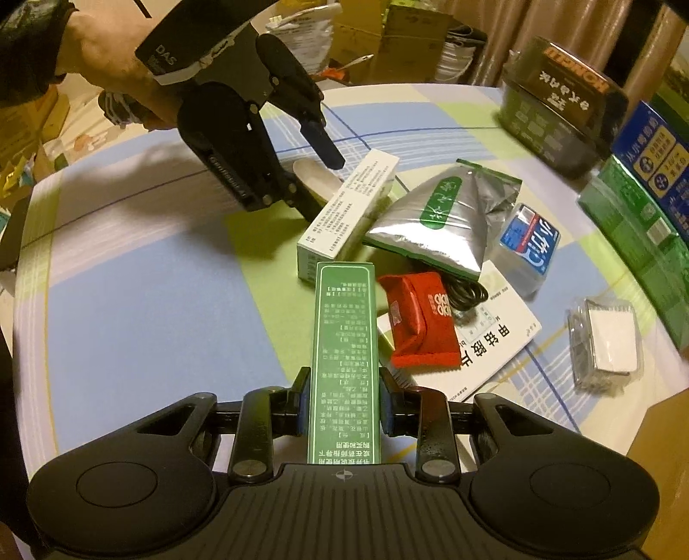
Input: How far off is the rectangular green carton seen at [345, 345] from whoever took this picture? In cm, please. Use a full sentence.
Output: The rectangular green carton seen at [345, 345] is at a depth of 12.0 centimeters.
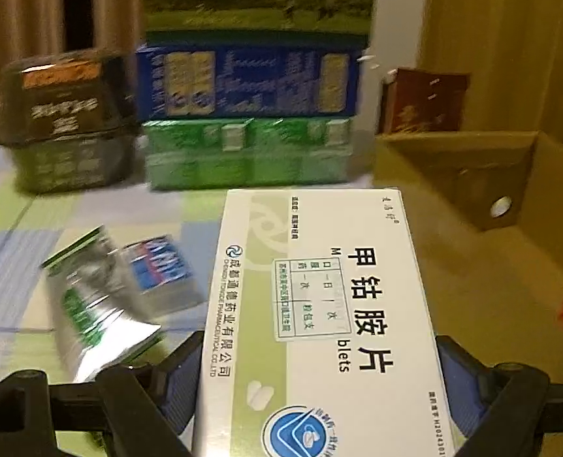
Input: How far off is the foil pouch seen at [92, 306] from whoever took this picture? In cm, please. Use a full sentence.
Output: The foil pouch seen at [92, 306] is at a depth of 36.4 centimeters.
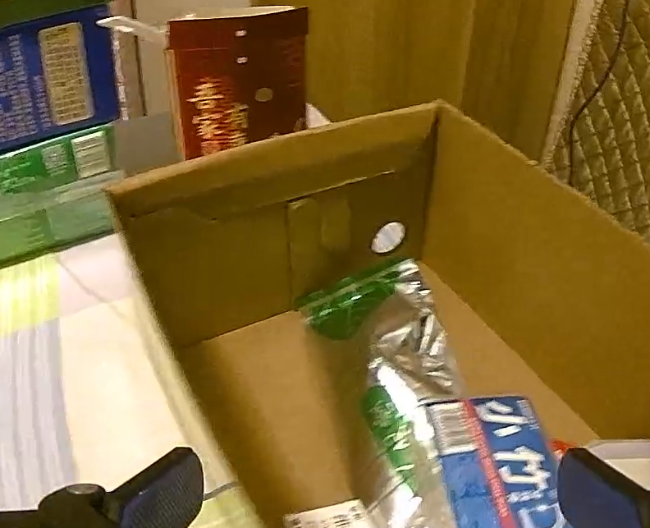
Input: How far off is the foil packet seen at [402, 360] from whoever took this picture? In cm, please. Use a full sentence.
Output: The foil packet seen at [402, 360] is at a depth of 32.2 centimeters.
